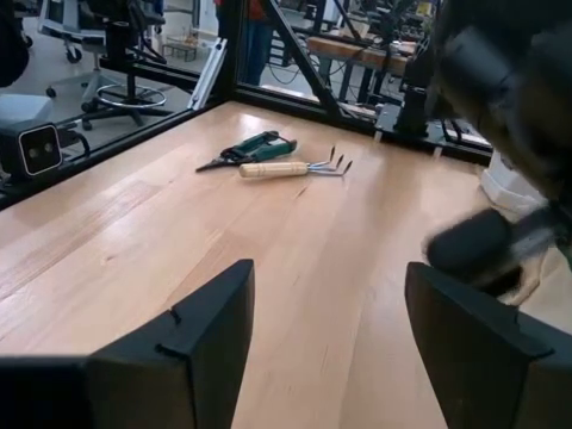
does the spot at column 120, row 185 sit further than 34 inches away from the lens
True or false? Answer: false
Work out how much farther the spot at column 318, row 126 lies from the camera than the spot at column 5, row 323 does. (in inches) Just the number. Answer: 17.6
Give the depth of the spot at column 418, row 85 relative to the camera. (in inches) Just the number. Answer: 25.3
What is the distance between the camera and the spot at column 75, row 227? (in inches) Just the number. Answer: 13.7
